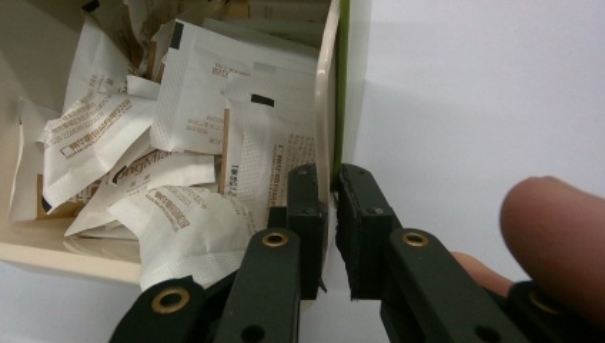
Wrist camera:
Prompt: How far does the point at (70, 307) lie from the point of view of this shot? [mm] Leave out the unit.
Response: 158

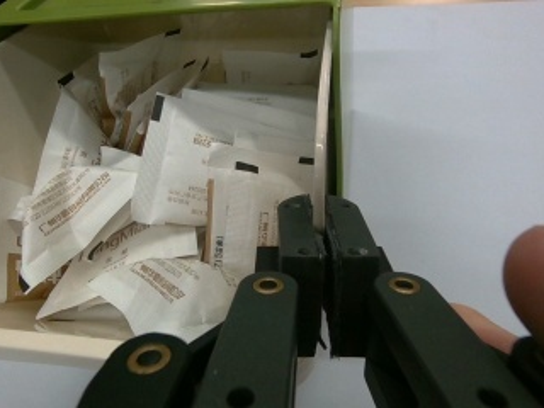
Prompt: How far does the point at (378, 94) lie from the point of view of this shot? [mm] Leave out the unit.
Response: 284

